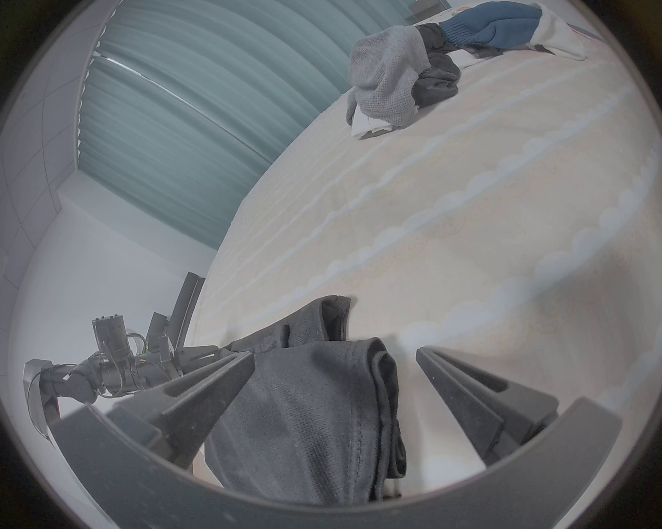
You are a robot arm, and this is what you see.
> How far do you reckon the surface at (217, 240) is from the surface at (253, 145)? No need to be exact.
1.4 m or so.
> Estimate how far from the lens the surface at (461, 186) is. No need to be exact.
The depth is 0.1 m.
> The surface at (188, 235) is how far from the camera? No need to be exact.
It's about 2.0 m away.
> Check whether the distance from the camera to the surface at (253, 145) exceeds 0.7 m. (Y/N)
Y
